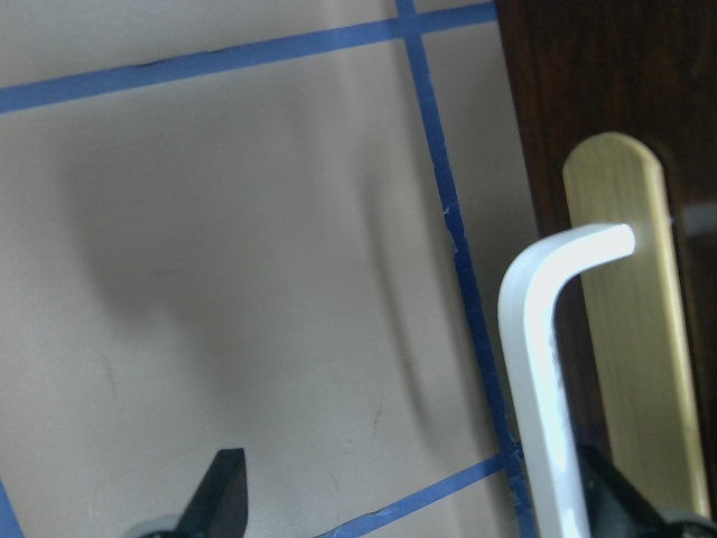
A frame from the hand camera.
What is the depth value of the spot at pixel column 128, row 441?
0.238 m
What is the depth value of the spot at pixel column 436, row 223?
0.276 m
What is the depth value of the spot at pixel column 634, row 170?
0.144 m
What is the depth value of the spot at pixel column 599, row 497?
0.123 m
